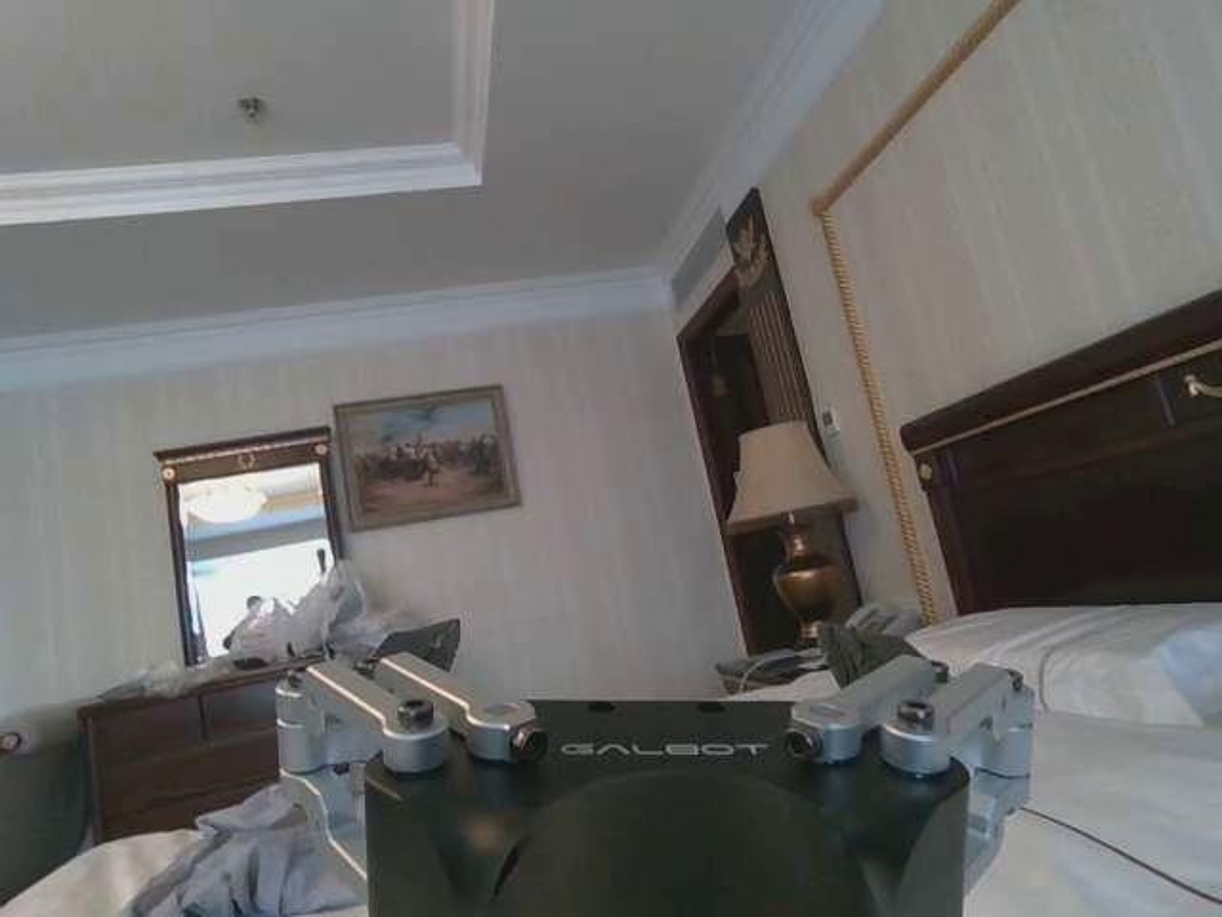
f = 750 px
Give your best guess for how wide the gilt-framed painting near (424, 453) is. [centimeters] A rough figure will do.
approx. 80 centimeters
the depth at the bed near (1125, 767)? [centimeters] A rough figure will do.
approx. 67 centimeters
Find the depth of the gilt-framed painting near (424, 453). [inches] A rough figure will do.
approx. 141 inches
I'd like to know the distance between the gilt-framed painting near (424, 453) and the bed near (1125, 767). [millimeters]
approx. 3212 millimeters
